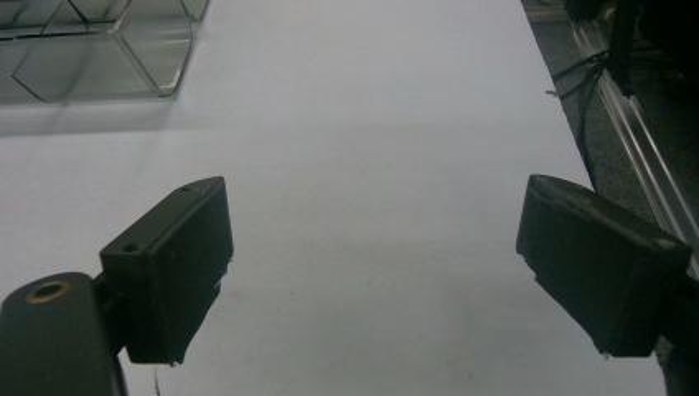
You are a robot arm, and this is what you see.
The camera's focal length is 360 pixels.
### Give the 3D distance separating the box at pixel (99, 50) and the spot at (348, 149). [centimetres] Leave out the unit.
11.1

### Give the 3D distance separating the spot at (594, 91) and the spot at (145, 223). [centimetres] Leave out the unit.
124.7

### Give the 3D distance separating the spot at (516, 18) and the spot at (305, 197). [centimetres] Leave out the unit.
15.6

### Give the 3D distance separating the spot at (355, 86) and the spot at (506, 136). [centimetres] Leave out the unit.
7.6

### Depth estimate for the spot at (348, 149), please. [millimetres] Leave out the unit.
161

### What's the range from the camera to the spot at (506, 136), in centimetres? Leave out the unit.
15.9

